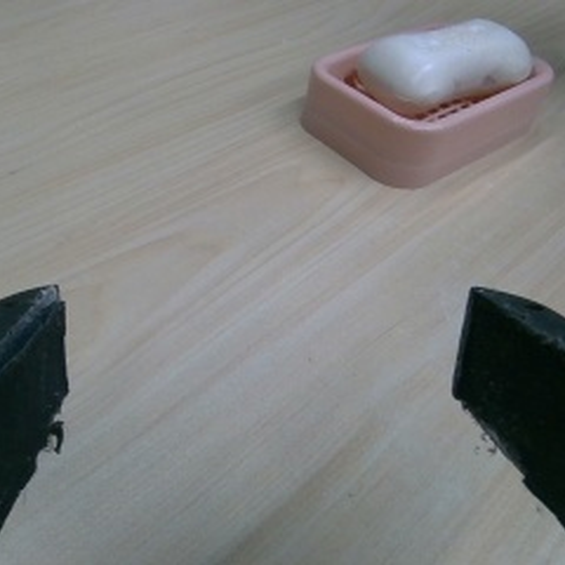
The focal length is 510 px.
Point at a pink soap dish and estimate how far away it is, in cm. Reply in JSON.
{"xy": [406, 149], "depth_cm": 24.7}
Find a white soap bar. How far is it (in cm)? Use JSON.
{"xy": [429, 67], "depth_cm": 24.8}
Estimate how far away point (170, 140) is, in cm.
28.0
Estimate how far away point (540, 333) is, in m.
0.08
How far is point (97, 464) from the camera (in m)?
0.17
